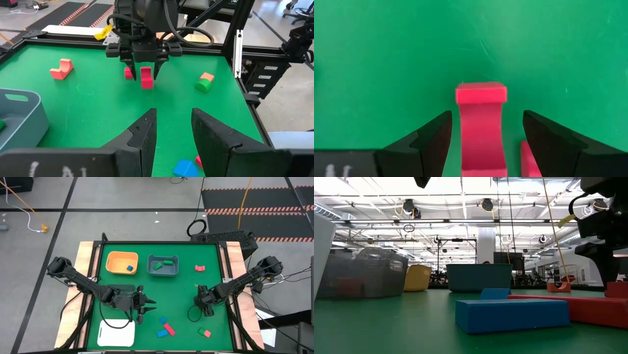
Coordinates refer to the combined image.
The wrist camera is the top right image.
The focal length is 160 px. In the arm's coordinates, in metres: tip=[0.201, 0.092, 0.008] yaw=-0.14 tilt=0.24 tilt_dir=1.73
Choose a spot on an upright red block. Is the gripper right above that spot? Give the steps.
Upright red block: pixel (481, 106)
Where the gripper would land: (487, 116)
Error right in the image ≈ -0.004 m
Error up in the image ≈ 0.013 m
Image right, in the arm's axes = (cos(yaw), sin(yaw)) = (cos(-0.14), sin(-0.14)) = (0.990, -0.140)
Image up, in the arm's axes = (-sin(yaw), cos(yaw)) = (0.140, 0.990)
Move = error right · image right + error up · image up = -0.004 · (0.990, -0.140) + 0.013 · (0.140, 0.990) = (-0.002, 0.013) m
Target = tip + move = (0.201, 0.092) + (-0.002, 0.013) = (0.199, 0.105) m
Distance to move = √((-0.002)² + 0.013²) = 0.013 m
Lined up (within 0.02 m)? 0.013 < 0.02, so yes
